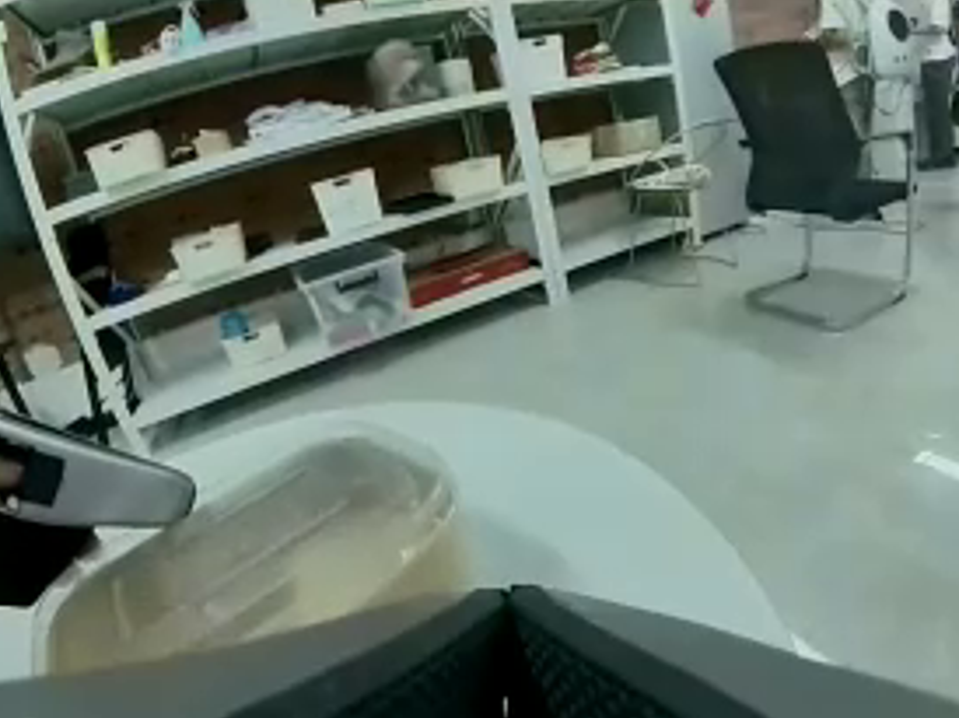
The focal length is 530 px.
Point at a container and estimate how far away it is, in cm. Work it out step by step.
Position in the image: (355, 288)
Edge pixels: (314, 308), (404, 279)
Span in pixels = sqrt((404 - 314)^2 + (308 - 279)^2) = 95 px
True span ≈ 36.0 cm
Depth = focal length * true span / span in pixels = 530 * 36.0 / 95 = 200.8 cm
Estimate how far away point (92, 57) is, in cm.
151.5
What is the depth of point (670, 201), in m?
2.79
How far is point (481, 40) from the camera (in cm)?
249.8
